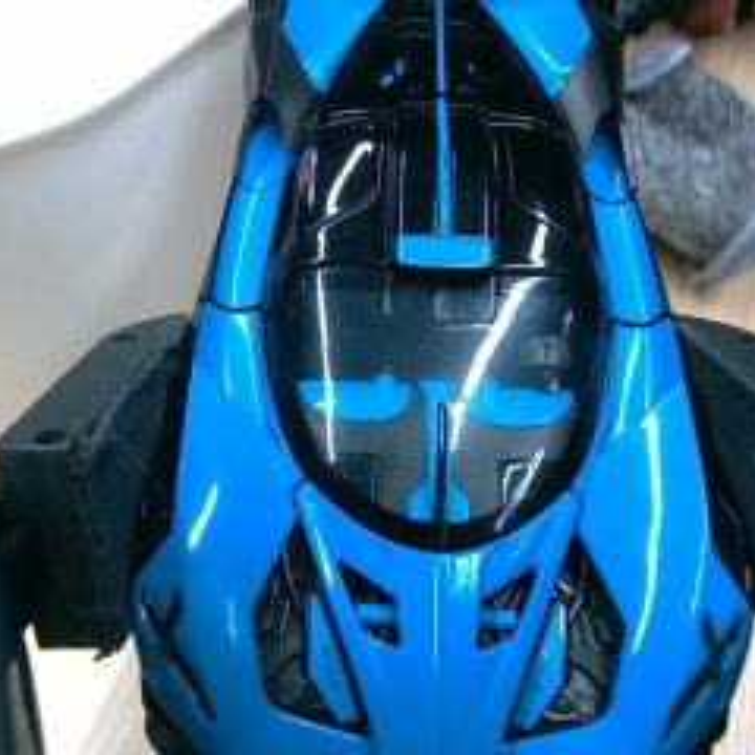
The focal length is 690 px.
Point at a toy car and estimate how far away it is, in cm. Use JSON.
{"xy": [438, 567], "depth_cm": 7.4}
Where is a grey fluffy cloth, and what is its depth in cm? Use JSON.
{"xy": [750, 174], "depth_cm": 30.9}
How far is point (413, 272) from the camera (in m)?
0.084
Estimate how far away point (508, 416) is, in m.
0.079
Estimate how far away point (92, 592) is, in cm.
7.1
